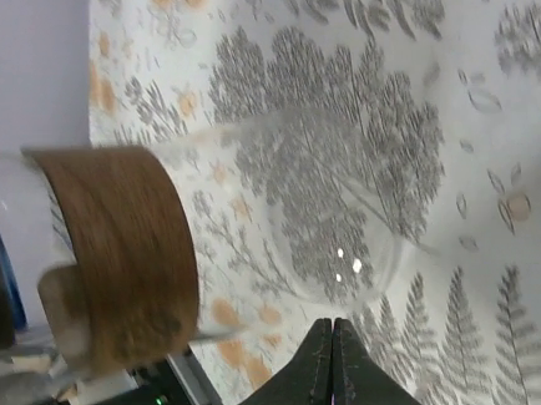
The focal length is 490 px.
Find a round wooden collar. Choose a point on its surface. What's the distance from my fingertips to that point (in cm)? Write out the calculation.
Where the fingertips would meet: pixel (330, 333), depth: about 14.9 cm
Round wooden collar: pixel (127, 227), depth: about 12.7 cm
Ahead = object depth - fingertip depth = 12.7 - 14.9 = -2.2 cm
Right of the fingertips: about -5.3 cm
Down from the fingertips: about -3.0 cm
Total distance = sqrt(ahead^2 + right^2 + down^2) = sqrt((-2.2)^2 + (-5.3)^2 + (-3.0)^2) = 6.5 cm
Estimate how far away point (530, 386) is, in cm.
15.1
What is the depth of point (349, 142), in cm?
18.8
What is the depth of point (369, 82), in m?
0.17
